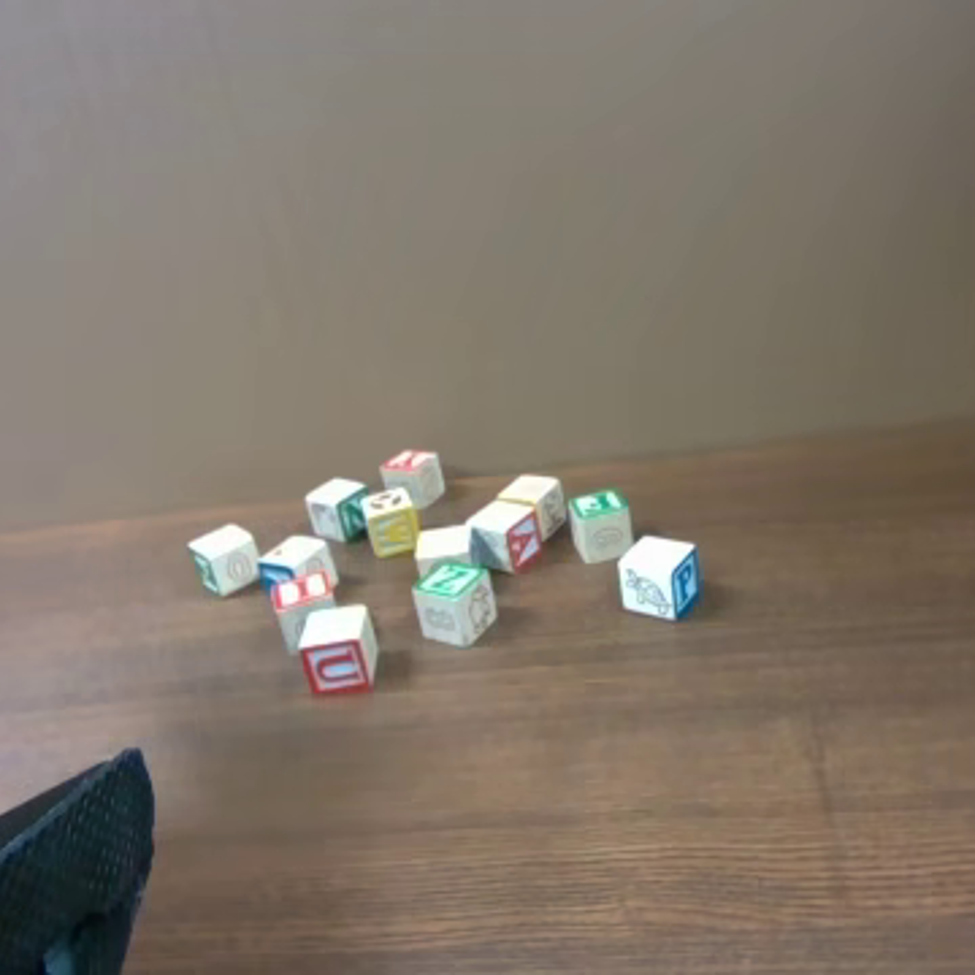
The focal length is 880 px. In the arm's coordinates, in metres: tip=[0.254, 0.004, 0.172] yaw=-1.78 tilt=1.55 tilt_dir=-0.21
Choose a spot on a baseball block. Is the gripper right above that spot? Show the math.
Baseball block: pixel (342, 651)
Where the gripper would land: below the picture
Offset right in the picture ≈ -0.136 m
Offset up in the picture ≈ 0.276 m
Picture right, in the arm's axes = (cos(yaw), sin(yaw)) = (cos(-1.78), sin(-1.78)) = (-0.208, -0.978)
Picture up, in the arm's axes = (-sin(yaw), cos(yaw)) = (0.978, -0.208)
Move = offset right × picture right + offset up × picture up = -0.136 × (-0.208, -0.978) + 0.276 × (0.978, -0.208) = (0.298, 0.076) m
Target = tip + move = (0.254, 0.004) + (0.298, 0.076) = (0.552, 0.080) m
Distance to move = √(0.298² + 0.076²) = 0.308 m
Lined up (within 0.02 m)? 0.308 ≥ 0.02, so no
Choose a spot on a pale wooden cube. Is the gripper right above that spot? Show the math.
Pale wooden cube: pixel (456, 594)
Where the gripper would land: below the picture
Offset right in the picture ≈ -0.084 m
Offset up in the picture ≈ 0.307 m
Picture right, in the arm's axes = (cos(yaw), sin(yaw)) = (cos(-1.78), sin(-1.78)) = (-0.208, -0.978)
Picture up, in the arm's axes = (-sin(yaw), cos(yaw)) = (0.978, -0.208)
Move = offset right × picture right + offset up × picture up = -0.084 × (-0.208, -0.978) + 0.307 × (0.978, -0.208) = (0.318, 0.018) m
Target = tip + move = (0.254, 0.004) + (0.318, 0.018) = (0.572, 0.022) m
Distance to move = √(0.318² + 0.018²) = 0.319 m
Lined up (within 0.02 m)? 0.319 ≥ 0.02, so no
